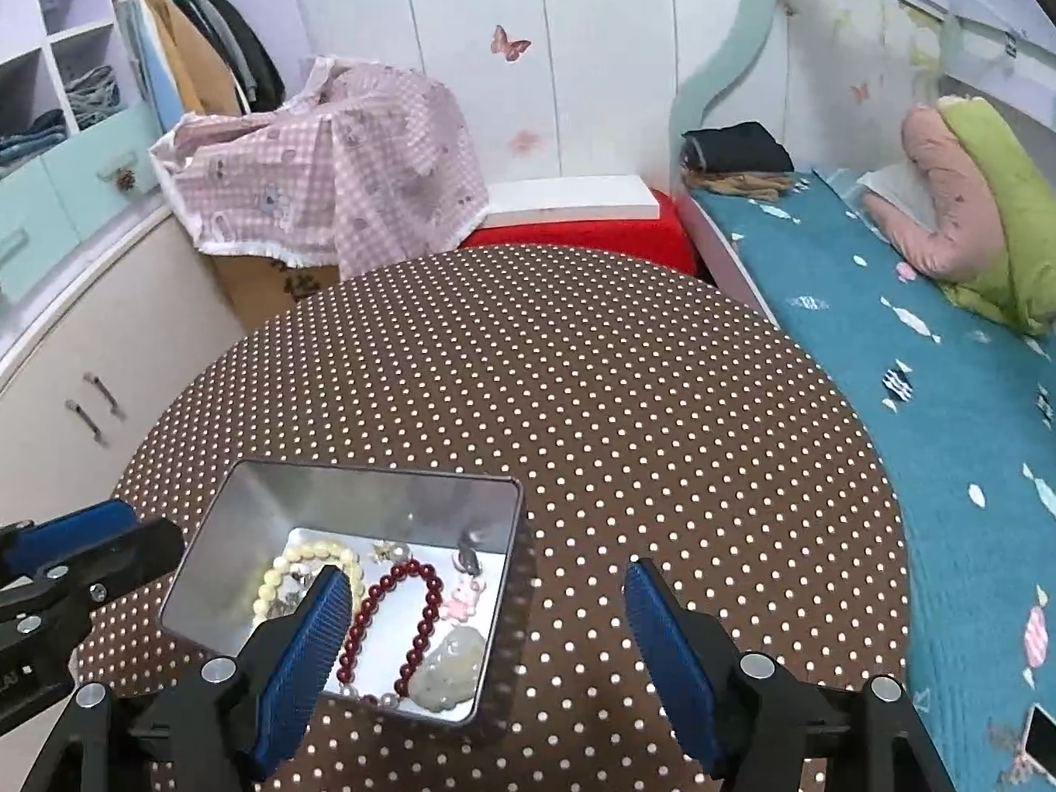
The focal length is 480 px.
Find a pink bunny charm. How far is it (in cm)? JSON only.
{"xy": [458, 606], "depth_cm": 21.8}
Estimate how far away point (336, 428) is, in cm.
31.8
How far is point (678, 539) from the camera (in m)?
0.226
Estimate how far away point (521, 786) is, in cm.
16.5
